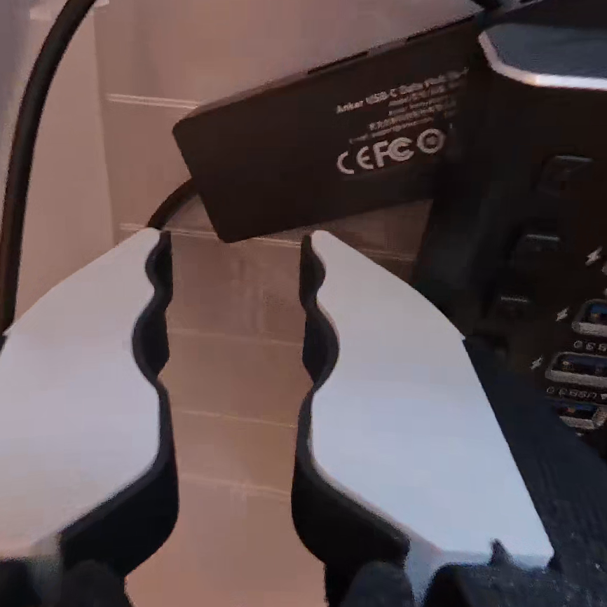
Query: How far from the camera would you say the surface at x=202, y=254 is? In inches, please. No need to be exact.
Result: 6 inches
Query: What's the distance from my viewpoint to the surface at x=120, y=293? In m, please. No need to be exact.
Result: 0.10 metres
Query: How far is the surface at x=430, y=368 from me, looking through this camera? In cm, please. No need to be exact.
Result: 9 centimetres
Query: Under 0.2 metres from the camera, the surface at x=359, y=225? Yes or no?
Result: yes
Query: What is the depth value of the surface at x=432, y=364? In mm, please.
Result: 92 millimetres
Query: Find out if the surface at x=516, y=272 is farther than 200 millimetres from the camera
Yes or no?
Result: no
